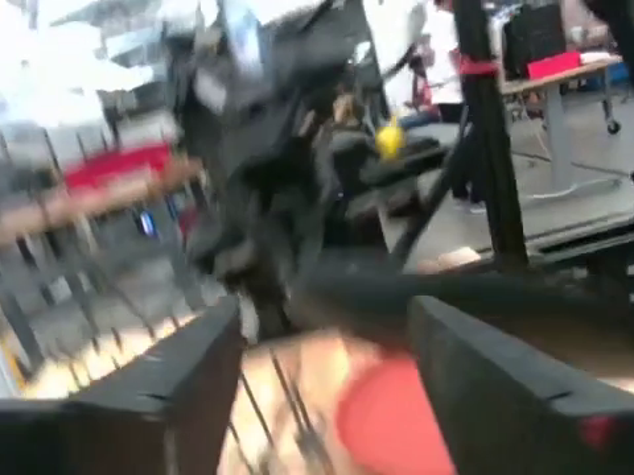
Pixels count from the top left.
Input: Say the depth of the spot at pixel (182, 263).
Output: 88.1 in
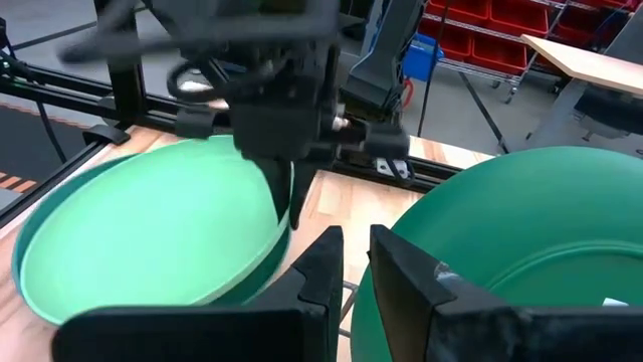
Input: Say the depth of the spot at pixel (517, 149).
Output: 95.6 in
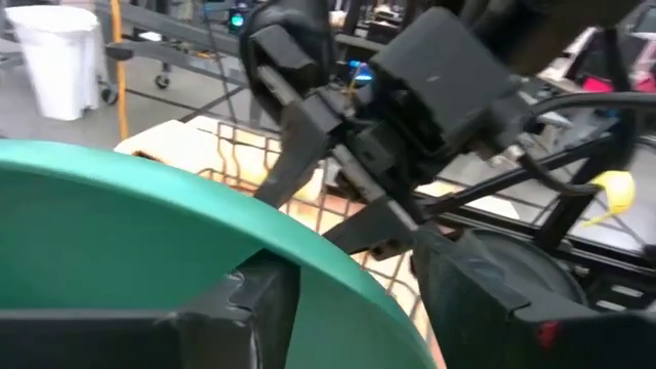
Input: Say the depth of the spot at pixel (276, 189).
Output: 6.8 in
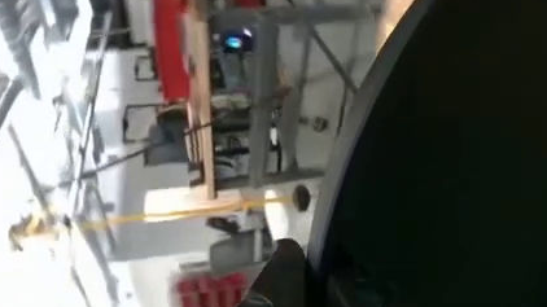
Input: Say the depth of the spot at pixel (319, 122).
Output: 131.5 in
